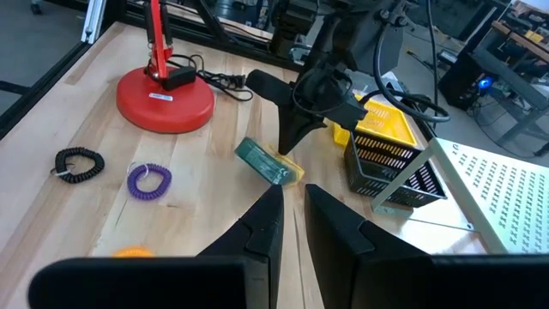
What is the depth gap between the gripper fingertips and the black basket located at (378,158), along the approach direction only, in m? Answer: 0.385 meters.
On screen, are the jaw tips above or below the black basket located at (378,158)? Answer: Below.
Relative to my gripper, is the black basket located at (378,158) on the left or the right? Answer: Right.
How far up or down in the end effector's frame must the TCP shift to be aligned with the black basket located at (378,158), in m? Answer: Down by 0.138 meters.
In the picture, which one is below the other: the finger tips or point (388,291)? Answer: Point (388,291).
